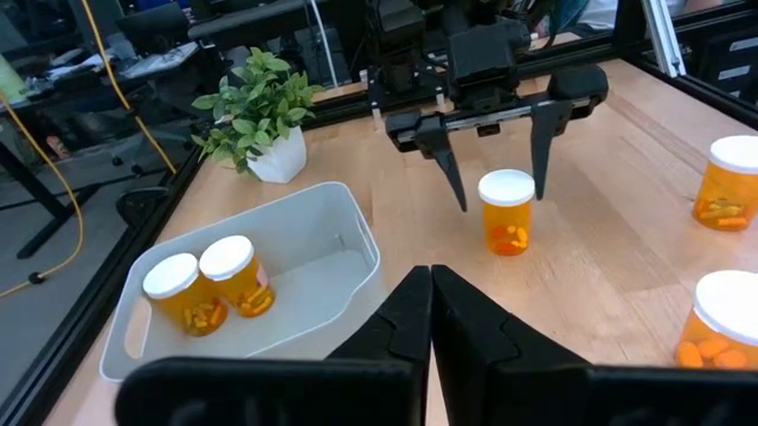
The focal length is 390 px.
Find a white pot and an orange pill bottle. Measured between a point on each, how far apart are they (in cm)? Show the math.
White pot: pixel (280, 163), depth ≈ 49.6 cm
Orange pill bottle: pixel (506, 185), depth ≈ 32.2 cm
Offset across the image ≈ 24.0 cm
Depth offset = 49.6 − 32.2 = 17.4 cm
Total distance = √(offset across the image² + depth offset²) = √(24.0² + 17.4²) = 29.6 cm
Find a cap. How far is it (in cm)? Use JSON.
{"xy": [172, 276], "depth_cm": 32.0}
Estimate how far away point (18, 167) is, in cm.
225.3
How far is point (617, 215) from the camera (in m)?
0.352
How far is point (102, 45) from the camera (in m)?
1.750
